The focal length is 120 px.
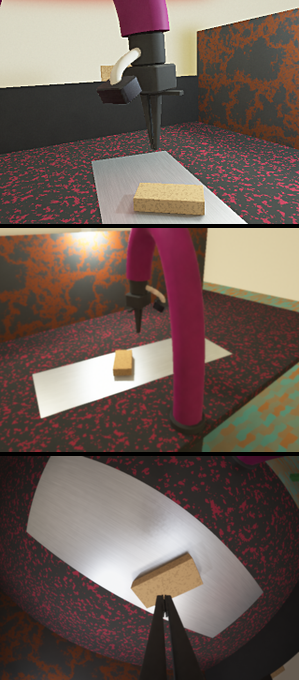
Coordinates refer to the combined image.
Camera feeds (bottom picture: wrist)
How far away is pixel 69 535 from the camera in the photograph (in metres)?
0.223

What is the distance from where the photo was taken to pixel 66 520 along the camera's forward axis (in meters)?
0.209

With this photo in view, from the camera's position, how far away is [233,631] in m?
0.339

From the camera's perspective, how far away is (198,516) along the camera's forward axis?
199mm

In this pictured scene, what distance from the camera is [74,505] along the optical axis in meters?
0.196

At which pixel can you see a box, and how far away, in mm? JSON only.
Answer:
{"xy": [167, 581], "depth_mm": 227}

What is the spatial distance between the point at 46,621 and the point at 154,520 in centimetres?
60.2

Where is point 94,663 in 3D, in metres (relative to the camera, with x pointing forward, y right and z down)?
(0.406, -0.250, 0.434)

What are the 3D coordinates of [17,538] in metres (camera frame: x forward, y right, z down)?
(0.226, -0.419, -0.094)

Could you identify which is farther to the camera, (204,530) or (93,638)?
(93,638)

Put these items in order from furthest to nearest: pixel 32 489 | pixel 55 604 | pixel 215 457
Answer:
pixel 55 604 → pixel 32 489 → pixel 215 457

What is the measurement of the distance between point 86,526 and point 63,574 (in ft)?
0.485

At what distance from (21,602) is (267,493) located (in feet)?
3.225

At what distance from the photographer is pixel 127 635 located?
0.351m

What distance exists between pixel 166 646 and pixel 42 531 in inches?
20.18

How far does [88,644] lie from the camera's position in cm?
41.6

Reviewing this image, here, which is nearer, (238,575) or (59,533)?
(59,533)

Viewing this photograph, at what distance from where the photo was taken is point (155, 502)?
0.634 feet
